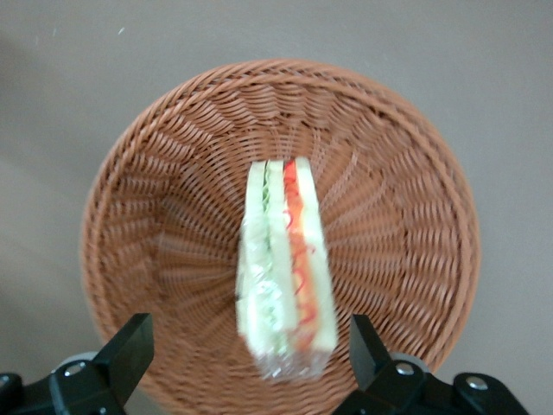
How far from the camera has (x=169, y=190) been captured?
28.2cm

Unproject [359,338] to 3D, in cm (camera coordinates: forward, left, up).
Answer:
(12.7, -3.1, -4.8)

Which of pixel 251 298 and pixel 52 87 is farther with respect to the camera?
pixel 52 87

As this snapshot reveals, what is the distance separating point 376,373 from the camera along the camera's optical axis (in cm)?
11.2

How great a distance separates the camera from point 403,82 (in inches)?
10.85

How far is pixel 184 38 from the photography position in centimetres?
27.6

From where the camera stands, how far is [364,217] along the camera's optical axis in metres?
0.28

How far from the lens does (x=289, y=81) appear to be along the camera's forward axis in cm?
23.2

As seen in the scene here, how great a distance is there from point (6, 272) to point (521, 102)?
47.7cm

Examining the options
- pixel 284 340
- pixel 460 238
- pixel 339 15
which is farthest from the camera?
pixel 339 15

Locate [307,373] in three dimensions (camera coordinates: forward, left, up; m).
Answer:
(0.179, -0.015, -0.086)

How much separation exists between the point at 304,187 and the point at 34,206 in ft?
0.80

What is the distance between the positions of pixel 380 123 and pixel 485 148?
0.357 ft

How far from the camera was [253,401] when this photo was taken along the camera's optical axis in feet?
0.92

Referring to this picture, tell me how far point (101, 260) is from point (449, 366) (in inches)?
12.46

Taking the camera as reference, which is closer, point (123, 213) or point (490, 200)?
point (123, 213)

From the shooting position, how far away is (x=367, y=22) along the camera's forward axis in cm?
27.1

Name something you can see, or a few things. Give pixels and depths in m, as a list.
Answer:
- sandwich [285, 267]: 0.196 m
- basket [155, 200]: 0.277 m
